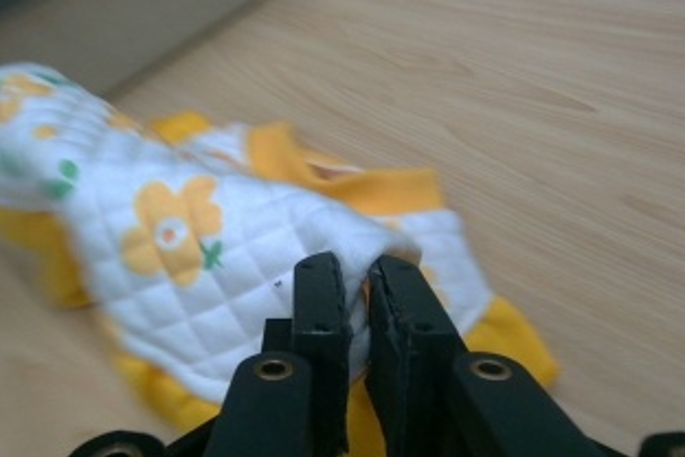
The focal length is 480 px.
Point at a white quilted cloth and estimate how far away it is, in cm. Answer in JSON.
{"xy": [194, 236], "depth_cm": 13.4}
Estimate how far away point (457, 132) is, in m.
0.26
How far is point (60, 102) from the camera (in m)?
0.19
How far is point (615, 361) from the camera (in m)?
0.17
